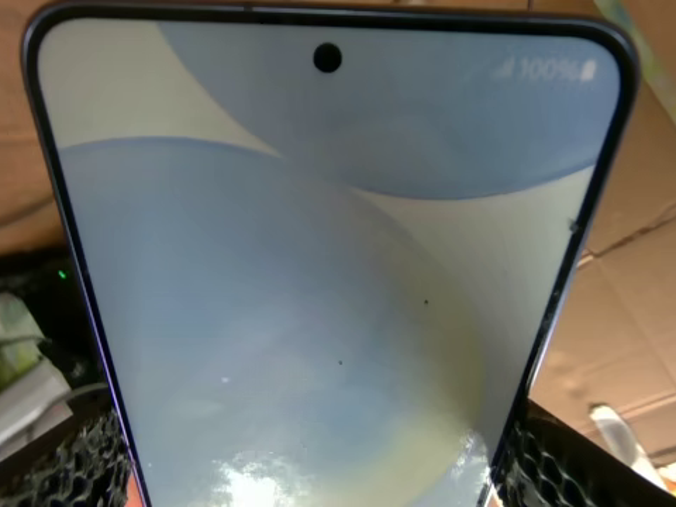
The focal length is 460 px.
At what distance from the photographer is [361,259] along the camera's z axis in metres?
0.07

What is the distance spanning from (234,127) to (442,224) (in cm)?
3.2

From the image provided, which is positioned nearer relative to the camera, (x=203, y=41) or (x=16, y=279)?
(x=203, y=41)

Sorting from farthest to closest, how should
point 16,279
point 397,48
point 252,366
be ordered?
point 16,279 → point 252,366 → point 397,48

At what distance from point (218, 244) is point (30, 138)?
33.3cm

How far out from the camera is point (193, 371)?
7.9 centimetres

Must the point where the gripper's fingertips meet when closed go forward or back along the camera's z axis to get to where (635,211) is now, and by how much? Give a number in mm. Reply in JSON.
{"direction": "forward", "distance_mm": 720}

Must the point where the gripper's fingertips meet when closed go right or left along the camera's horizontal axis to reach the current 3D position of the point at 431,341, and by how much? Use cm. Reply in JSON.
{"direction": "right", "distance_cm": 1.9}

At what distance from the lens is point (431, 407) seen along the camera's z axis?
82 millimetres

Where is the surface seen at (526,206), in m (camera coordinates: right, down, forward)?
(0.027, -0.007, 0.065)

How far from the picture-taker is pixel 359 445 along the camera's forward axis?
0.09m

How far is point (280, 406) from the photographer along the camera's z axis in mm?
82

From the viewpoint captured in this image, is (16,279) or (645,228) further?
(645,228)

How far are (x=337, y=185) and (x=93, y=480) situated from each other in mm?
67

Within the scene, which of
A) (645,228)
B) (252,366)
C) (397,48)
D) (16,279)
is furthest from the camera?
(645,228)

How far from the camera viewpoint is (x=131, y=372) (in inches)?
3.14

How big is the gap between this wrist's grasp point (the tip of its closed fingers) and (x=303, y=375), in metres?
0.02

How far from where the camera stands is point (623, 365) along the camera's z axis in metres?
0.86

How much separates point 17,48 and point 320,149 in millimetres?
281

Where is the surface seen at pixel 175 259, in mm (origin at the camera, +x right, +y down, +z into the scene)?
(-25, 1, 71)

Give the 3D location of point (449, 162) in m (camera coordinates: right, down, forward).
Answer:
(0.015, -0.012, 0.063)

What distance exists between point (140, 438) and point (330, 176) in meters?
0.06

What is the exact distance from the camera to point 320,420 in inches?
3.28

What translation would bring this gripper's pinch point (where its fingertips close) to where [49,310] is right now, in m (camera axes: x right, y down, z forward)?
(-0.316, 0.030, 0.400)

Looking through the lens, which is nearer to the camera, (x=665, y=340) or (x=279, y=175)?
(x=279, y=175)

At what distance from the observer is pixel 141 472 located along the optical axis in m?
0.09
